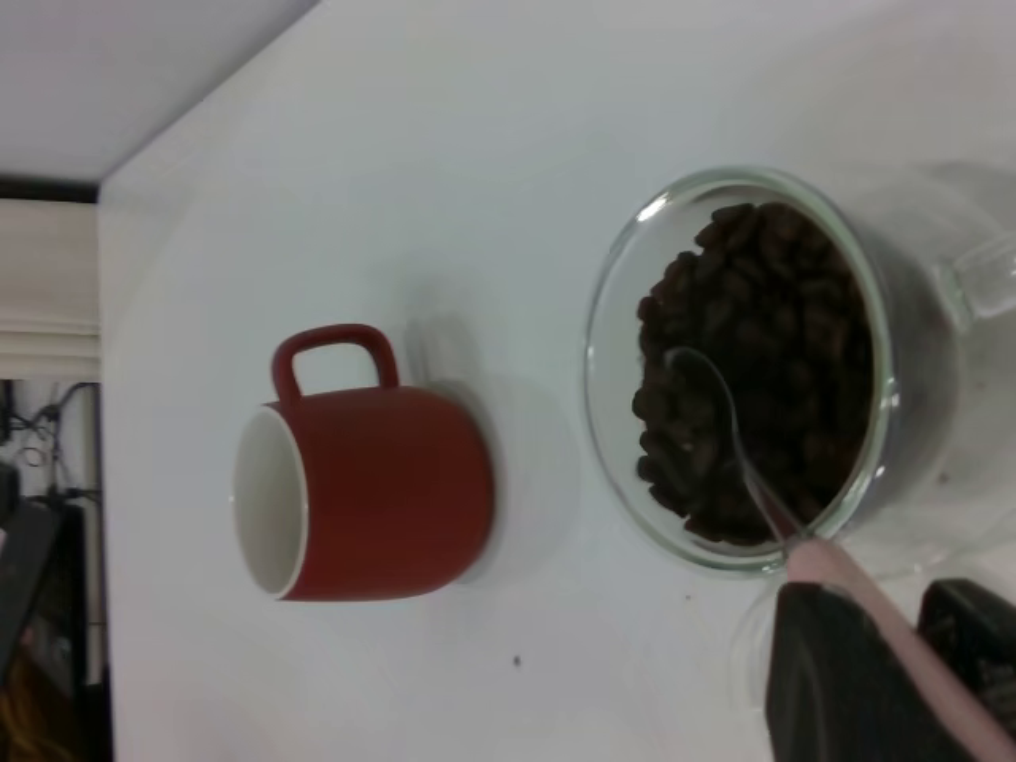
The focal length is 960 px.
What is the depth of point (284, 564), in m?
0.41
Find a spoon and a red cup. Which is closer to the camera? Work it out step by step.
Spoon: pixel (969, 723), depth ≈ 11.1 cm
Red cup: pixel (365, 484), depth ≈ 37.4 cm
Comparison: 11.1 < 37.4
Closer: spoon
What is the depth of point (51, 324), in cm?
95.4
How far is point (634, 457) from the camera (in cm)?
24.2
